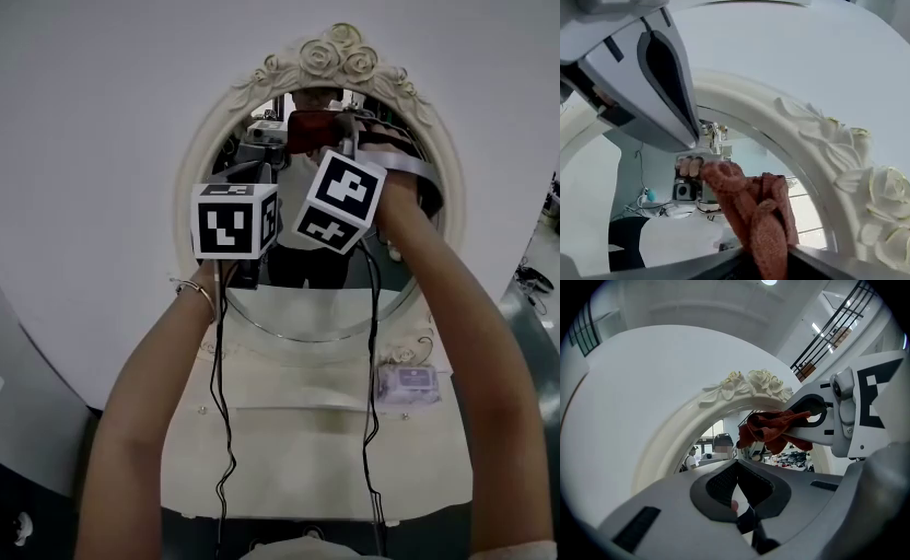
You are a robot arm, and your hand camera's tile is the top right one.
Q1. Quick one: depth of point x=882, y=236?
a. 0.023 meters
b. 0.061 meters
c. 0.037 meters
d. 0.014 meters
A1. b. 0.061 meters

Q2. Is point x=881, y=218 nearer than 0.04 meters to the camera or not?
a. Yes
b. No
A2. b. No

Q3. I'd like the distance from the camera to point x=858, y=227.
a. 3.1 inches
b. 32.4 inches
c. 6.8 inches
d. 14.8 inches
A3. a. 3.1 inches

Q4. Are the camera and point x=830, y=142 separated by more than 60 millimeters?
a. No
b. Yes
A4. b. Yes

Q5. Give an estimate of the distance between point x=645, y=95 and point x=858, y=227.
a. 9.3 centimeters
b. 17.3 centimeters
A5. b. 17.3 centimeters

